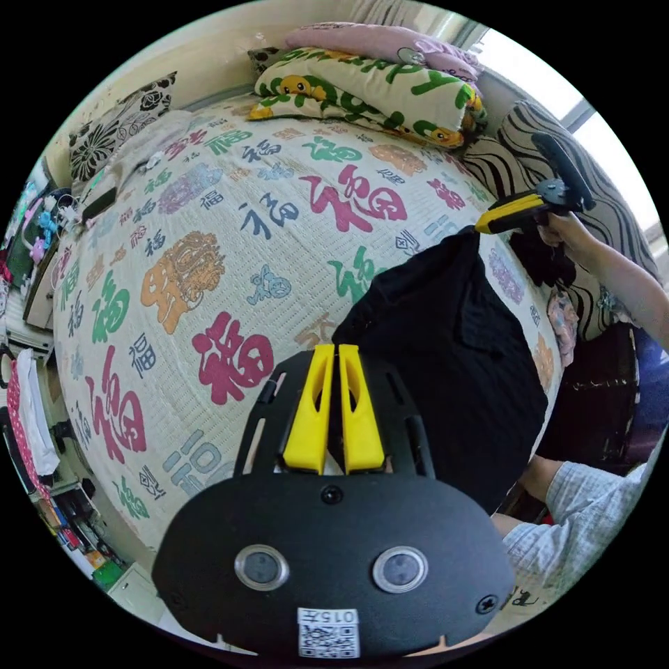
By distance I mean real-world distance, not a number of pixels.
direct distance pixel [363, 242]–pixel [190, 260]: 0.334 m
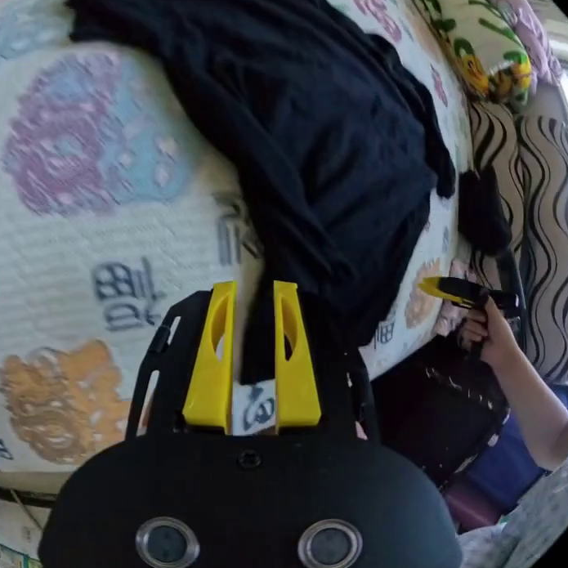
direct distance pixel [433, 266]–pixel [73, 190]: 0.690 m
